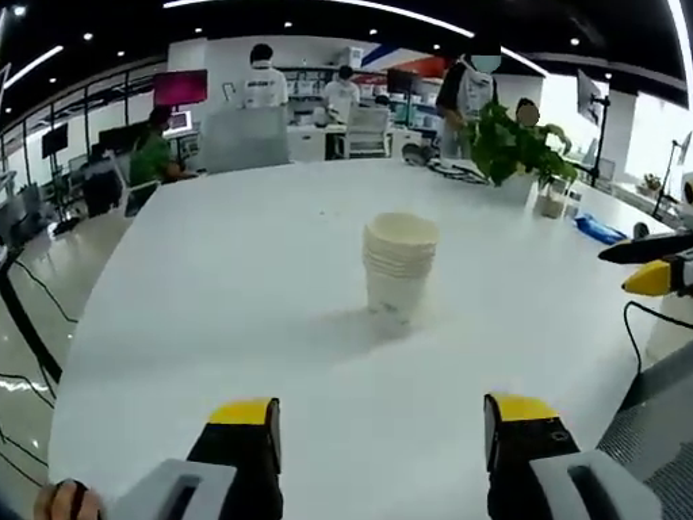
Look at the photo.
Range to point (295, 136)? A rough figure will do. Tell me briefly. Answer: Point (295, 136) lies at roughly 265 cm from the camera.
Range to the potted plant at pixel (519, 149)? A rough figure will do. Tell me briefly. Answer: The potted plant at pixel (519, 149) lies at roughly 65 cm from the camera.
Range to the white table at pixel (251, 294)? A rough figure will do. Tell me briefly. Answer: The white table at pixel (251, 294) lies at roughly 37 cm from the camera.
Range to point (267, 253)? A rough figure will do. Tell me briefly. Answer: Point (267, 253) lies at roughly 47 cm from the camera.
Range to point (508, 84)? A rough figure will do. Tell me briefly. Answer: Point (508, 84) lies at roughly 490 cm from the camera.
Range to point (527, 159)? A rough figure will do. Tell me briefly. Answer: Point (527, 159) lies at roughly 67 cm from the camera.
